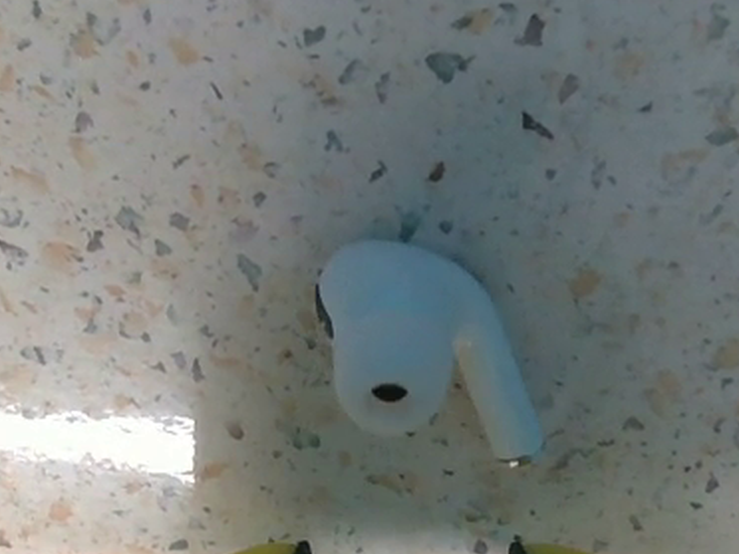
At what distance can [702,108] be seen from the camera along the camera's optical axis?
3.33 inches

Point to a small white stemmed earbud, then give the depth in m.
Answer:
(406, 336), 0.081 m

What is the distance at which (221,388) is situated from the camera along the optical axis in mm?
97

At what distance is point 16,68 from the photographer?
0.088 metres

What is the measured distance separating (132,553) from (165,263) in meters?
0.041

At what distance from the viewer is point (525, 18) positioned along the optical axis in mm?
83

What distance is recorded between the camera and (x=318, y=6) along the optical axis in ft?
0.277

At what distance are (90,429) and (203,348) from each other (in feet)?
0.062

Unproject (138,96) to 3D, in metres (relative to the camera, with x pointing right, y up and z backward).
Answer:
(-0.026, 0.020, -0.088)

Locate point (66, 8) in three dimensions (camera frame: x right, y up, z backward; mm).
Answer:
(-33, 29, -86)

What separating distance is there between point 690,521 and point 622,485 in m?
0.010

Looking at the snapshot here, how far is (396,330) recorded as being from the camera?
0.081 metres

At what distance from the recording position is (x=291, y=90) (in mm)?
87

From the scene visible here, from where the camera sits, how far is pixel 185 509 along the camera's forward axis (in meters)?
0.101

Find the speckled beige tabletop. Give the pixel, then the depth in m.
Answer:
[58, 48], 0.087 m
